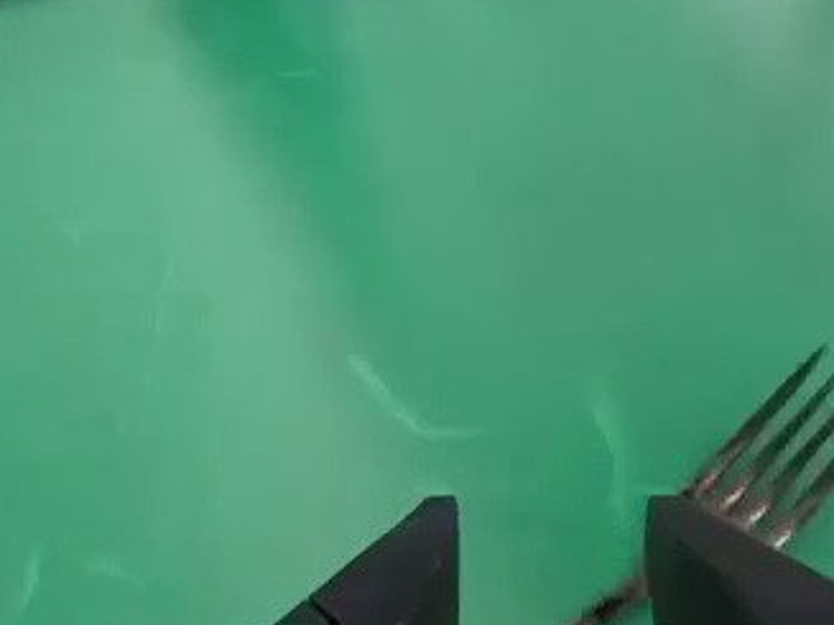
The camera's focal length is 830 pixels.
Can you confirm the jaws are lined up with the fork at pixel (x=756, y=498) to within 2 cm?
No.
